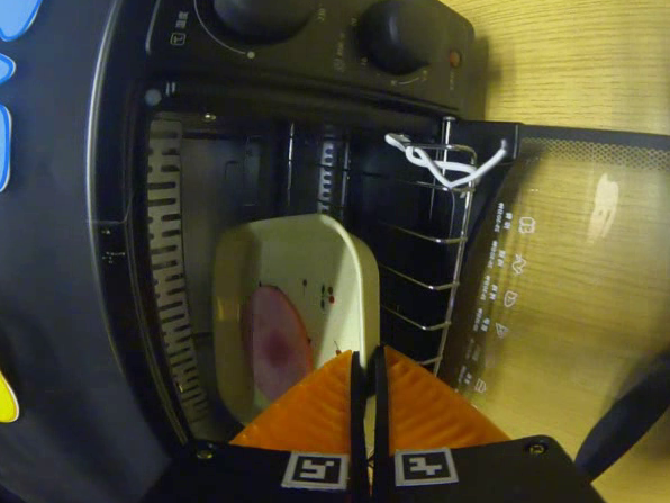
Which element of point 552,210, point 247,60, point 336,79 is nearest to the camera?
point 247,60

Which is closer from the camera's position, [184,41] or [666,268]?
[184,41]

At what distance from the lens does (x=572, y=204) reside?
0.498 ft

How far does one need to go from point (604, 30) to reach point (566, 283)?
0.152 metres

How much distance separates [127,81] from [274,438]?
0.419ft

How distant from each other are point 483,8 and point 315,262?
0.673ft

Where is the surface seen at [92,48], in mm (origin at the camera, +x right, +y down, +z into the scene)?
(-82, -70, 79)

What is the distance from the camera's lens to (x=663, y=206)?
110mm

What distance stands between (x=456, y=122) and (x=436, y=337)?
0.424ft

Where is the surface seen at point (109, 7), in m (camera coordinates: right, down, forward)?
(-0.077, -0.084, 0.073)

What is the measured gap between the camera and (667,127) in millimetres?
100

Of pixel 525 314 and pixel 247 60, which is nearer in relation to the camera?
pixel 247 60

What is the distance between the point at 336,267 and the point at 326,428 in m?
0.086

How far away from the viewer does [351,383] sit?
0.123 metres

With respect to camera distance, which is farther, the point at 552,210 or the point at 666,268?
the point at 552,210

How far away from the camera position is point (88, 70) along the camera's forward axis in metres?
0.083

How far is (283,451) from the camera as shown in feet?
0.245

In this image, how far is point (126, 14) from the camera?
2.99 inches

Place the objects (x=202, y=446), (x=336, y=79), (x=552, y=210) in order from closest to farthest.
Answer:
(x=202, y=446)
(x=336, y=79)
(x=552, y=210)

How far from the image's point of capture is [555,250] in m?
0.163

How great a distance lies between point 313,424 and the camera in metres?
0.096

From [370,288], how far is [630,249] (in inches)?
4.94

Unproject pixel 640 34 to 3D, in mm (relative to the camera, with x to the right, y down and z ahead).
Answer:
(146, -111, 93)
